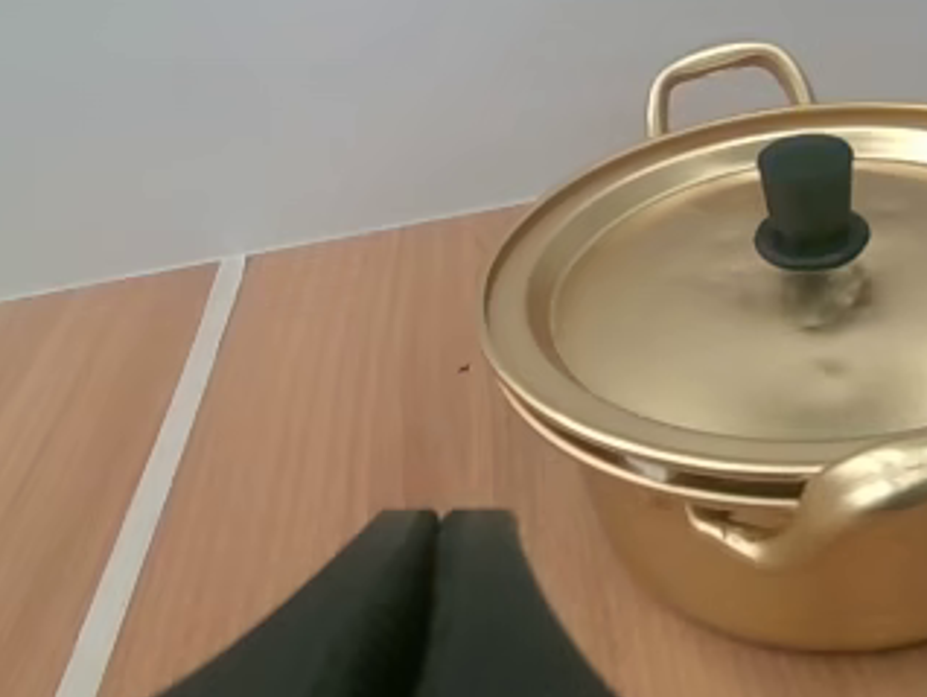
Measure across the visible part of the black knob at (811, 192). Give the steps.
Real size ≈ 3.2 cm
Opposite edges: (811, 135), (811, 269)
Size in pixels = 269 - 135 = 134 px
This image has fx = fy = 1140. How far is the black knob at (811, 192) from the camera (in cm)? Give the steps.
Distance = focal length * real size / size in pixels = 1140 * 3.2 / 134 = 27.2 cm
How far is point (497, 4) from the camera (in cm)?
45.4
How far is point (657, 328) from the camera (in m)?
0.271
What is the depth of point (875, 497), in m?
0.190
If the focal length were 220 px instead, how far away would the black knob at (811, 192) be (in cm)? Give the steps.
Distance = focal length * real size / size in pixels = 220 * 3.2 / 134 = 5.3 cm
